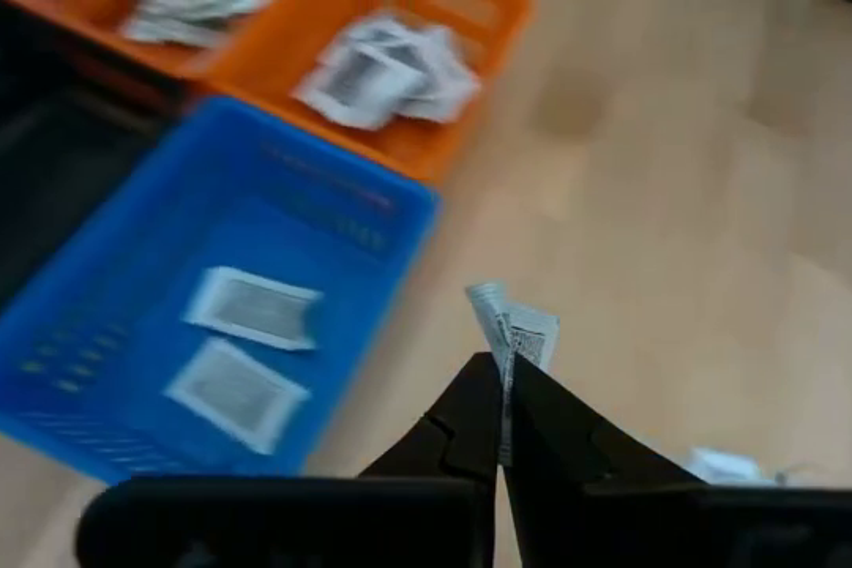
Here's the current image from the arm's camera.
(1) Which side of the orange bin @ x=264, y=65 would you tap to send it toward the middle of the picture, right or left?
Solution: left
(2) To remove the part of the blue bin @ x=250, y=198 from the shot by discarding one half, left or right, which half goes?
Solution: left
